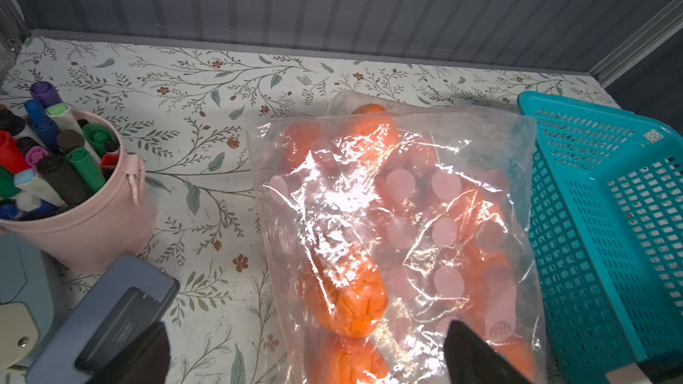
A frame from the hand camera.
[request] Which way is the pink marker bucket at (x=81, y=227) from the fingertips, left or right, and how far? Answer in centimeters.
[reply] Left 16.3 cm
[request] Looking down the gripper's axis, how far ahead of the tips is the pink marker bucket at (x=81, y=227)? Answer in centimeters.
[reply] 10.8 cm
